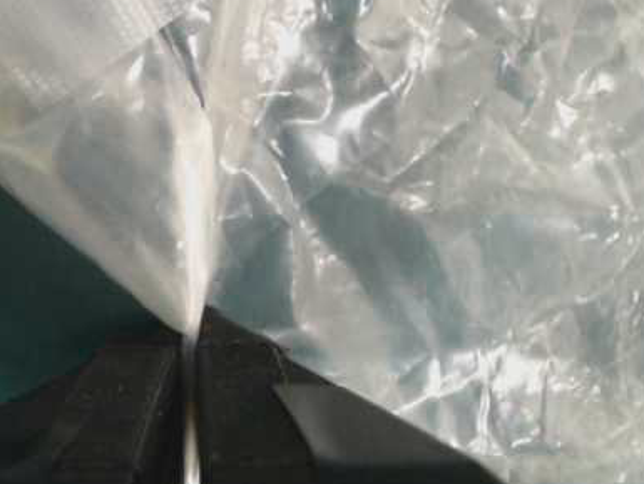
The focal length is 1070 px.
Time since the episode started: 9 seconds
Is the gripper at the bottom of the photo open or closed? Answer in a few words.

Closed, or nearly so

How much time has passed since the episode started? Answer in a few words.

9 seconds

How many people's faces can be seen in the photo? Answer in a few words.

None

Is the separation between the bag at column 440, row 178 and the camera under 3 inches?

no

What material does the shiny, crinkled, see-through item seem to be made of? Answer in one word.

Plastic

